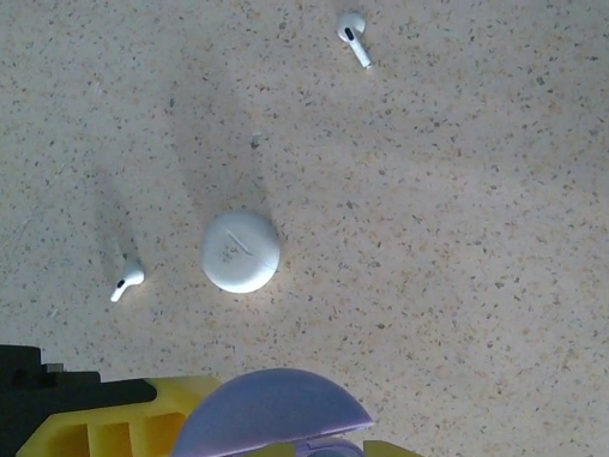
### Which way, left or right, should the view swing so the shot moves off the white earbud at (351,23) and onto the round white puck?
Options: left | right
left

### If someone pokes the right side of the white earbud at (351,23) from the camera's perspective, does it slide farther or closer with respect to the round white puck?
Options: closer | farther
closer

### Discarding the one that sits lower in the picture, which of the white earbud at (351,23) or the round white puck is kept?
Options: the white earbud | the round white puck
the white earbud

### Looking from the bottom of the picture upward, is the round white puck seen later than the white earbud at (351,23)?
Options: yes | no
no

